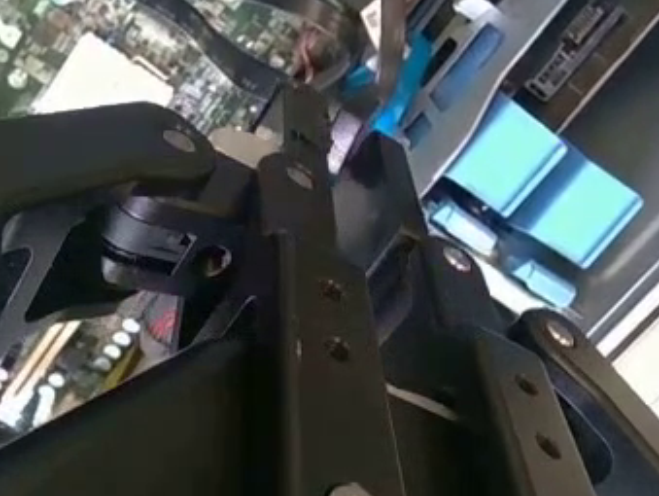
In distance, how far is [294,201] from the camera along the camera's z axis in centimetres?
11.0

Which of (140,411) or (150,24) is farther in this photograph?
(150,24)

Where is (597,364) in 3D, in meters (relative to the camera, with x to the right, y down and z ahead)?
(0.039, 0.017, 0.114)

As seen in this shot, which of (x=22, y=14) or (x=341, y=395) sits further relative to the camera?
(x=22, y=14)

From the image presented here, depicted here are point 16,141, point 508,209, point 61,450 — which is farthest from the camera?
point 508,209

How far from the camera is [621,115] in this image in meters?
0.273

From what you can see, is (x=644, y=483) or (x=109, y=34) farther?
(x=109, y=34)

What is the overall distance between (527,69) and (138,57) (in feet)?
0.559

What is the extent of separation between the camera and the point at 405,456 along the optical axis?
0.086m

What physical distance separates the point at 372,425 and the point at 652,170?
0.200m

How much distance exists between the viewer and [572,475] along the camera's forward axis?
0.271 feet

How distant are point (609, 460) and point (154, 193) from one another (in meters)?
0.069

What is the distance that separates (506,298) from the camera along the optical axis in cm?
22.8

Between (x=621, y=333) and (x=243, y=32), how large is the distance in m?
0.189

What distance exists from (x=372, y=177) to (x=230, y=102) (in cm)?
20.1

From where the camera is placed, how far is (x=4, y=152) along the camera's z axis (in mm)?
87

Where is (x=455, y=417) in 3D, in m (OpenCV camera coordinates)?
(0.015, 0.020, 0.093)

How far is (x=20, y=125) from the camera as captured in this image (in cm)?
9.3

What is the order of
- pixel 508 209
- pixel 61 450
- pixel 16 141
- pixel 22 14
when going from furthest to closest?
pixel 22 14
pixel 508 209
pixel 16 141
pixel 61 450

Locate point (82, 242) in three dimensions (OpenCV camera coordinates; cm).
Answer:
(-3.3, -0.1, 10.2)

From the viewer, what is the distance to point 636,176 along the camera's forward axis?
251 mm

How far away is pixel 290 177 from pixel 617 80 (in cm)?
21.0

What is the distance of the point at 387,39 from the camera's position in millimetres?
218
